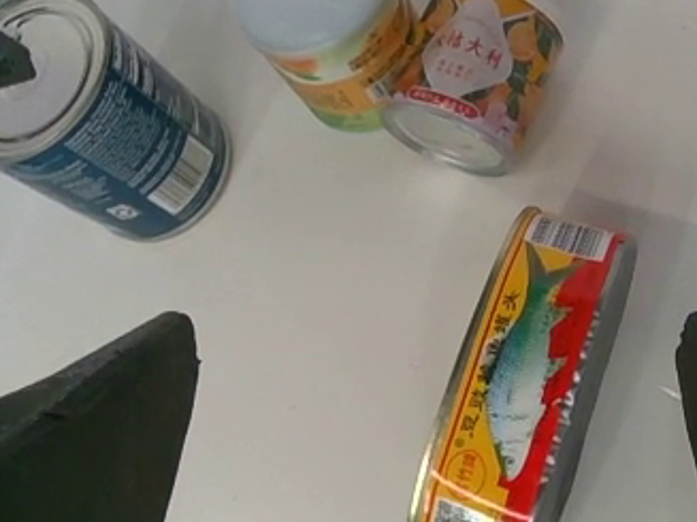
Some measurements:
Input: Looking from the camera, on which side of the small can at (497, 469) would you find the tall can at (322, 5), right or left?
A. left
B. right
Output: A.
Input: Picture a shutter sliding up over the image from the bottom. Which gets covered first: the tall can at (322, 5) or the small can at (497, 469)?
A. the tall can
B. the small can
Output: B.
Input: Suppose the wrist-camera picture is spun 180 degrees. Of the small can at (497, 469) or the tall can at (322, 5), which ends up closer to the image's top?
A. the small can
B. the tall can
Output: A.
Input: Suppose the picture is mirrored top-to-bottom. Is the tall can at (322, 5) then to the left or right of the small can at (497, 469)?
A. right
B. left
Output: B.
